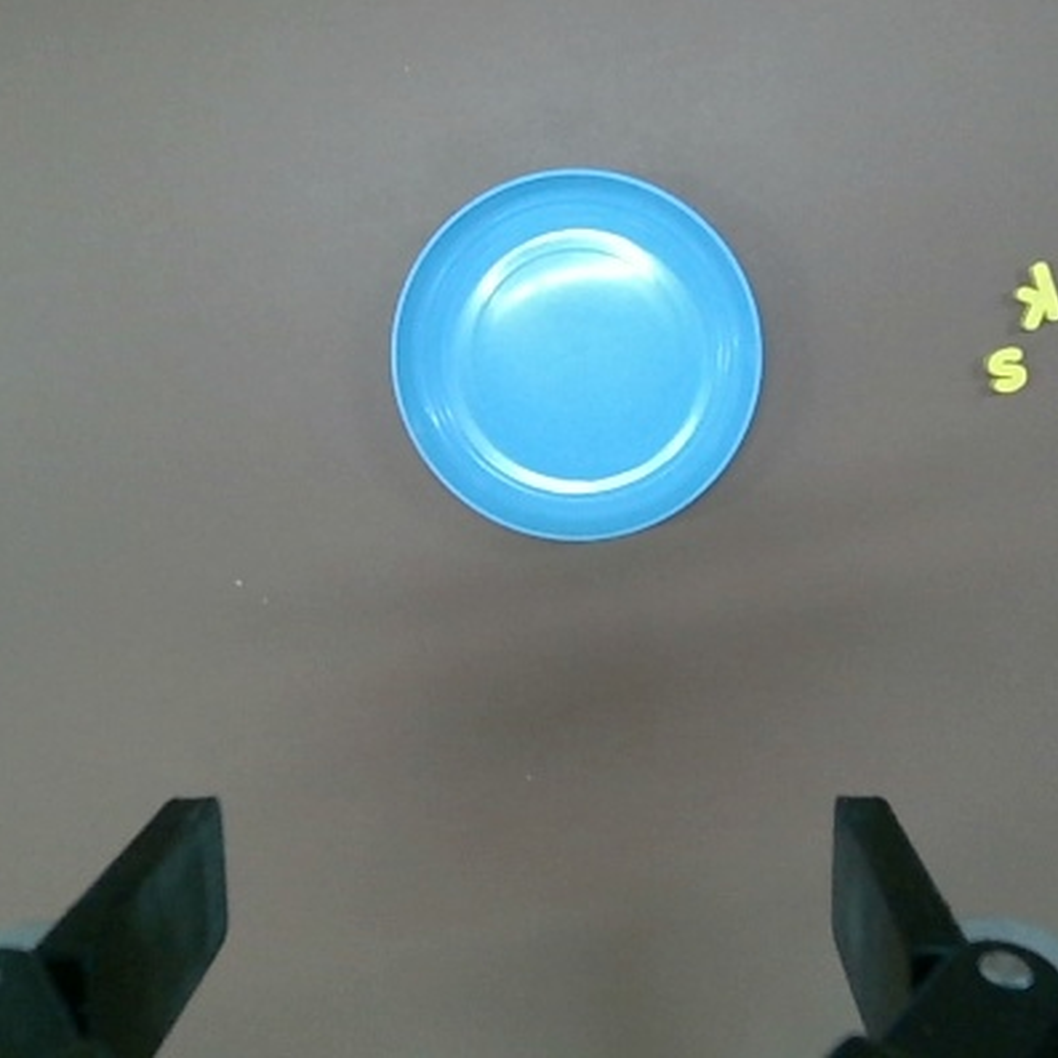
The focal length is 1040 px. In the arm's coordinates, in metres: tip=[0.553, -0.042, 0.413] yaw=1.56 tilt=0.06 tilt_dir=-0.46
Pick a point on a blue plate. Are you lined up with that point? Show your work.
Blue plate: at (574, 323)
Spot straight below the gripper: (599, 436)
Error right in the picture ~ -0.013 m
Error up in the picture ~ 0.062 m
Picture right, in the arm's axes = (cos(yaw), sin(yaw)) = (cos(1.56), sin(1.56)) = (0.011, 1.000)
Picture up, in the arm's axes = (-sin(yaw), cos(yaw)) = (-1.000, 0.011)
Move = error right * picture right + error up * picture up = -0.013 * (0.011, 1.000) + 0.062 * (-1.000, 0.011) = (-0.062, -0.012) m
New position = tip + move = (0.553, -0.042) + (-0.062, -0.012) = (0.491, -0.054) m
Distance to move = sqrt((-0.062)**2 + (-0.012)**2) = 0.063 m
Lined up (within 0.02 m)? 0.063 >= 0.02, so no
